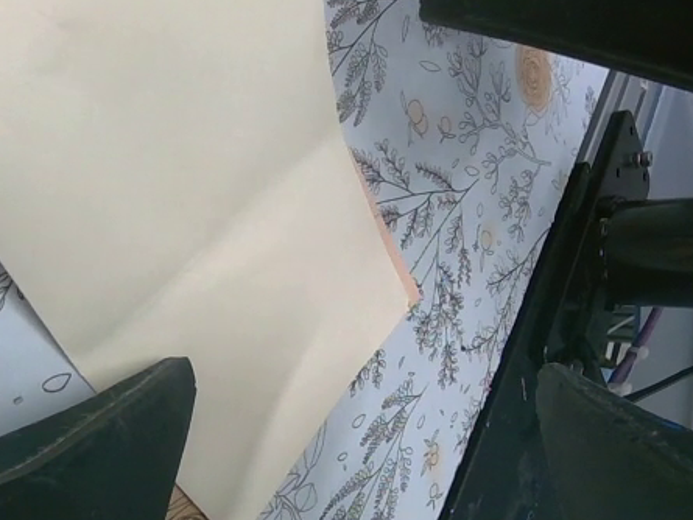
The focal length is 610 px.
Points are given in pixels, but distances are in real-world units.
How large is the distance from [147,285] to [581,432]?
10.2cm

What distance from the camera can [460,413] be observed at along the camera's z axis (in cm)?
25.2

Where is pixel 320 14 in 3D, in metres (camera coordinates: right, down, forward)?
(-0.008, -0.075, 0.193)

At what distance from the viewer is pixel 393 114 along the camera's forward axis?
8.67 inches

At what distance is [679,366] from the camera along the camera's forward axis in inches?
20.51

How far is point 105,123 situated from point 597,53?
0.122m

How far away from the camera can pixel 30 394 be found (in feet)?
0.416

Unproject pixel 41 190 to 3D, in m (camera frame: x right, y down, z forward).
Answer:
(-0.064, -0.014, 0.130)

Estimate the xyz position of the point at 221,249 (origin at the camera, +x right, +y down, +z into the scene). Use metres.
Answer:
(-0.033, -0.003, 0.164)

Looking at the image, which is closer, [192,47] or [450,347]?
[192,47]

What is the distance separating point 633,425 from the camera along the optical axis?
3.80 inches

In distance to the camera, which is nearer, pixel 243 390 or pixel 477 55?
pixel 243 390

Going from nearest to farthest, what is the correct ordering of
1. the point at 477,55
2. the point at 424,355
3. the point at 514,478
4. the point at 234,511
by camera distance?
the point at 234,511 → the point at 424,355 → the point at 477,55 → the point at 514,478

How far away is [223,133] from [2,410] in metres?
0.085

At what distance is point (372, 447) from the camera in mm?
208

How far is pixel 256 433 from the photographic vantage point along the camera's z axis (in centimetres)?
17.1

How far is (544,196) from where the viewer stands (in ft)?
1.027

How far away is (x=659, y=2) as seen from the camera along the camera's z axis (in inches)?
5.90

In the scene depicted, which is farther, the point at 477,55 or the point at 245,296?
the point at 477,55

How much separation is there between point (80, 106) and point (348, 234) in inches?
3.47

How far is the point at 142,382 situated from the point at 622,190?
34.6cm

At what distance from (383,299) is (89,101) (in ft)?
0.370

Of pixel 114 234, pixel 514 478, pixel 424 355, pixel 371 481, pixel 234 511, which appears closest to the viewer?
pixel 114 234
